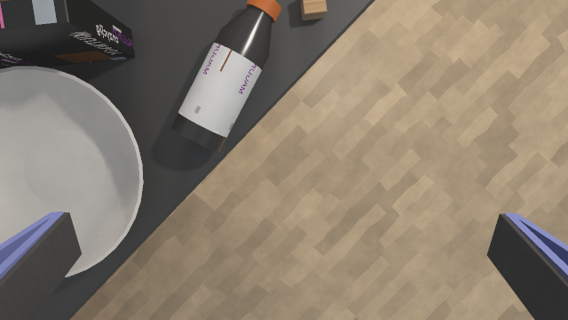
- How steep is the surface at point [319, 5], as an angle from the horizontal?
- 0 deg.
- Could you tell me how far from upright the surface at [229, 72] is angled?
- 82 deg.
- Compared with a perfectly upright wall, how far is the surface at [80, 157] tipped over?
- 90 deg.
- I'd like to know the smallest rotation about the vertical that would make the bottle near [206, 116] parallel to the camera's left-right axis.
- 62 deg.
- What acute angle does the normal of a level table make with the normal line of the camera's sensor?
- 5 deg.
